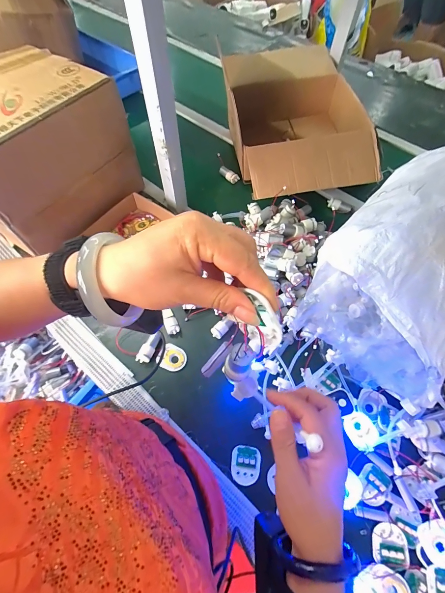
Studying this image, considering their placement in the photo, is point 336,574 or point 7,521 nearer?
point 7,521

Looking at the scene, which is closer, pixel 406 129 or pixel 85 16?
pixel 406 129

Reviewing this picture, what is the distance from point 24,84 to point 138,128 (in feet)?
1.549

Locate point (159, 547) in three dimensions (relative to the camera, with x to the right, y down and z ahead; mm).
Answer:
(-43, 171, 189)

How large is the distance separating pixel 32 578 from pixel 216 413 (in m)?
0.395

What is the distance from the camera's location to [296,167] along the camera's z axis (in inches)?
28.08

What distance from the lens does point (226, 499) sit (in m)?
0.467

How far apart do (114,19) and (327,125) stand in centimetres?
139.7

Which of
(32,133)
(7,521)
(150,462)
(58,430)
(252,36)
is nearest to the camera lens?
(7,521)

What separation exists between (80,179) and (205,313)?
403mm

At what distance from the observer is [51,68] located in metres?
0.550

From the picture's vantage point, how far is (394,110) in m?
1.132

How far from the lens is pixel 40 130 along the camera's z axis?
1.648 feet

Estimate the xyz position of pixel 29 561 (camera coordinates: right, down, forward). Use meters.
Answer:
(-0.113, 0.155, 0.162)

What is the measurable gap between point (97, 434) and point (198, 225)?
7.47 inches

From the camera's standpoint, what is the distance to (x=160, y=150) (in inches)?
23.21

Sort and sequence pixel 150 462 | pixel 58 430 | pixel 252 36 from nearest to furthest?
1. pixel 58 430
2. pixel 150 462
3. pixel 252 36

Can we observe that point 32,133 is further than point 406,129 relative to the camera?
No

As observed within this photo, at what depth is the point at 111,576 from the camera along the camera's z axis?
17.4cm

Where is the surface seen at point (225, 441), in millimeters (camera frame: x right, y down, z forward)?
(6, 265, 510)

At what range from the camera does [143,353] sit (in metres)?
0.554

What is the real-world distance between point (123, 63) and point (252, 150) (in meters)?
0.812

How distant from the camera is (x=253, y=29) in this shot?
1.388 meters
